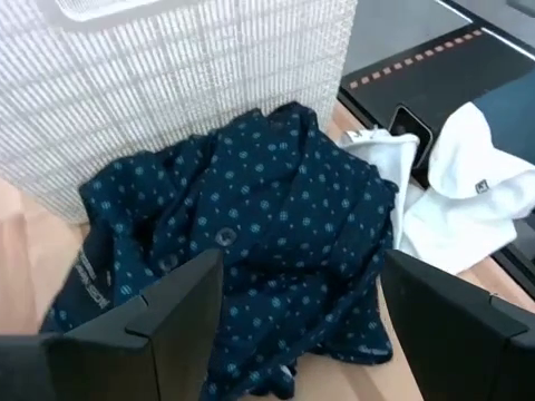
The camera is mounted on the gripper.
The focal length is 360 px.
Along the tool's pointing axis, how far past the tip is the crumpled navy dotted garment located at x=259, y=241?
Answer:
86 millimetres
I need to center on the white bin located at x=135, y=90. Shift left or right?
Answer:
left
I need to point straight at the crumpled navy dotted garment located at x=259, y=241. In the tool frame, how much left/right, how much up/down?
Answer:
left by 18 millimetres and down by 33 millimetres
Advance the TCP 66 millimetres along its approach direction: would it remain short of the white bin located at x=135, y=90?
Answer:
yes
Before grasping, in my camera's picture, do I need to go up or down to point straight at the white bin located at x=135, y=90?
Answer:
up
